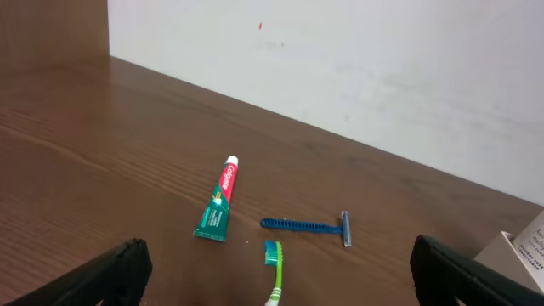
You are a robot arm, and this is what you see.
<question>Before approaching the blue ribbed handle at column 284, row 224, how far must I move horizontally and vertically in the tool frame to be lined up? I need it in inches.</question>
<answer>It's 0.5 inches right and 6.0 inches down.</answer>
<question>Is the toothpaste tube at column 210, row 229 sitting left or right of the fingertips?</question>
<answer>My answer: left.</answer>
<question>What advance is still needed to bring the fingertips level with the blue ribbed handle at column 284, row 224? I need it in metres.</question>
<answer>About 0.193 metres.</answer>
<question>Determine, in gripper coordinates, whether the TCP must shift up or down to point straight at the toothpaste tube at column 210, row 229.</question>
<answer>The gripper should go down.</answer>
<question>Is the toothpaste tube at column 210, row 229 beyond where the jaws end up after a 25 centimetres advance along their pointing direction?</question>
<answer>No</answer>
